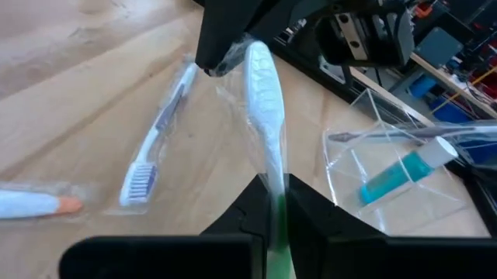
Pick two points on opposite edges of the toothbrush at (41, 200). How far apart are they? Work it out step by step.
Physical size: about 1.2 cm
Edges: (41, 193), (41, 215)
Apparent size = 215 - 193 = 22 px
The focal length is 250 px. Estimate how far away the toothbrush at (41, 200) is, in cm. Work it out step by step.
Distance = focal length * physical size / apparent size = 250 * 1.2 / 22 = 13.6 cm
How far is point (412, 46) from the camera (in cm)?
14.8
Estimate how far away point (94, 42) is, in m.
0.235
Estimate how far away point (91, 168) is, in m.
0.159
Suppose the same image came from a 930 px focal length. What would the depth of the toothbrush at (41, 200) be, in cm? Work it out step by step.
Distance = focal length * physical size / apparent size = 930 * 1.2 / 22 = 50.7 cm
